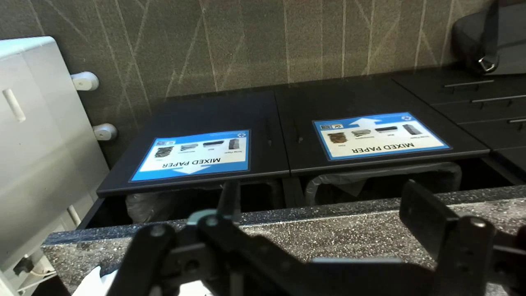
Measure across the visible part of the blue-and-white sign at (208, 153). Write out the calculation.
Actual size ~ 27.8 cm
Endpoints: (144, 160), (248, 149)
Size in the image = sqrt((248 - 144)**2 + (160 - 149)**2) = 105 px
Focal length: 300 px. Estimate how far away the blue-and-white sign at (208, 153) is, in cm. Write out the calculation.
Depth = focal length * actual size / size in the image = 300 * 27.8 / 105 = 79.4 cm
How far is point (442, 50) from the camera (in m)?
1.213
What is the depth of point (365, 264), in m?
0.095
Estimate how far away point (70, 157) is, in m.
1.142
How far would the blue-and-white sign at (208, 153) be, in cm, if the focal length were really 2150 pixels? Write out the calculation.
Depth = focal length * actual size / size in the image = 2150 * 27.8 / 105 = 569.2 cm
